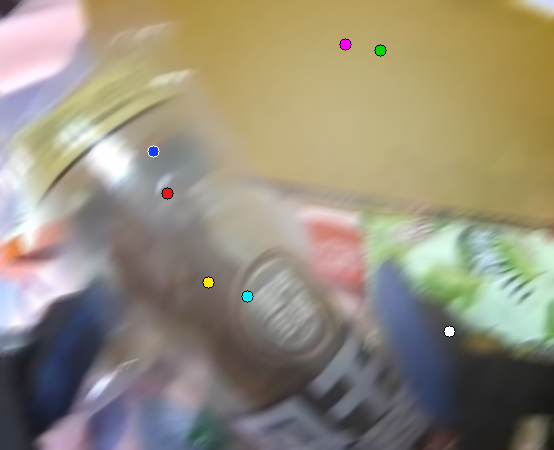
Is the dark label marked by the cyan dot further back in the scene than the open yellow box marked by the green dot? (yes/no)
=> No
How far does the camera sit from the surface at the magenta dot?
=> 11.0 centimetres
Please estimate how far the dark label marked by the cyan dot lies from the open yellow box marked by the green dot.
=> 8.0 centimetres
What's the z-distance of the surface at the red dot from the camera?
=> 8.2 centimetres
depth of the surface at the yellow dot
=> 8.4 centimetres
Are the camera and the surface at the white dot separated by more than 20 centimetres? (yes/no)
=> No
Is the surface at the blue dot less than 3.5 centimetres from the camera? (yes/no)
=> No
